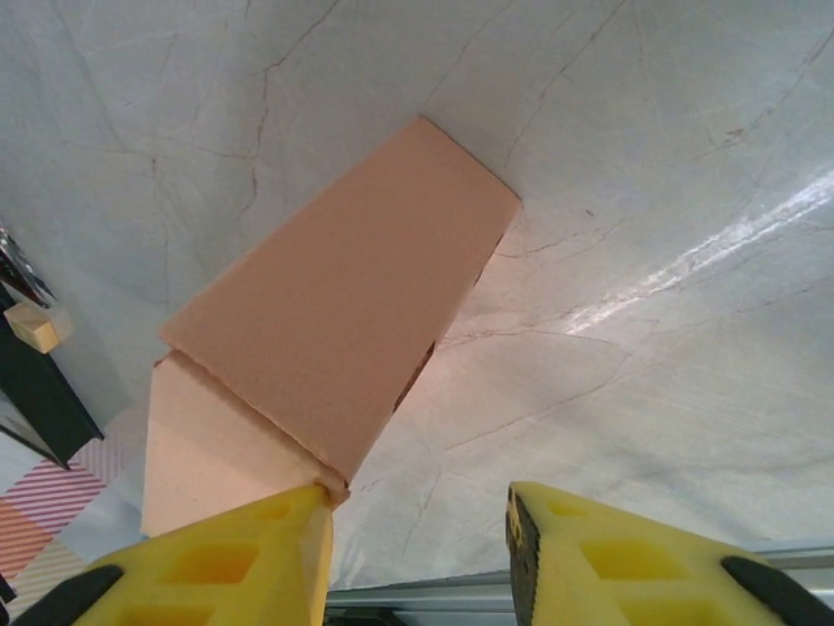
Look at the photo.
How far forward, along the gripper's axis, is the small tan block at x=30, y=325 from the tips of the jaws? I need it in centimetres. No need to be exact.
27 cm

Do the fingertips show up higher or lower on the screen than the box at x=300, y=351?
lower

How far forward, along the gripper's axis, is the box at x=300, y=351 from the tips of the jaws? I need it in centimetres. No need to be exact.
1 cm

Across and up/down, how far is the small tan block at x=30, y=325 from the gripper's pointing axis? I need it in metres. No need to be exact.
0.29 m left / 0.10 m down

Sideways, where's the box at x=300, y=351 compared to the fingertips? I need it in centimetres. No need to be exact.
2 cm left

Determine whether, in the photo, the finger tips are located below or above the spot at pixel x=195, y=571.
above

